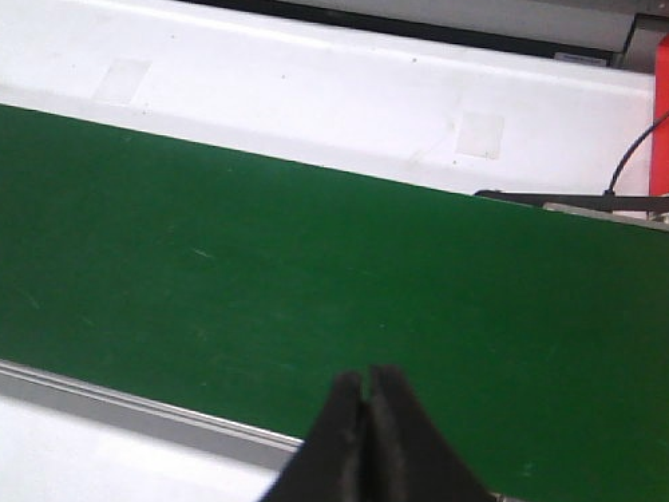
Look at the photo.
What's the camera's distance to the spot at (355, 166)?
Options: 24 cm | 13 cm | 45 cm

45 cm

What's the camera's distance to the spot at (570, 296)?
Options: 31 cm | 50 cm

31 cm

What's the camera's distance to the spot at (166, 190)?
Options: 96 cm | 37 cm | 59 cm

37 cm

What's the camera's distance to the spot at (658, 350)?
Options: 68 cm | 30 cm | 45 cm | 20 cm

30 cm

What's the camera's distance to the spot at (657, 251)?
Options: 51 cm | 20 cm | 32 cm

32 cm

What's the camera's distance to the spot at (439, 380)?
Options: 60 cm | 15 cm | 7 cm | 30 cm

30 cm

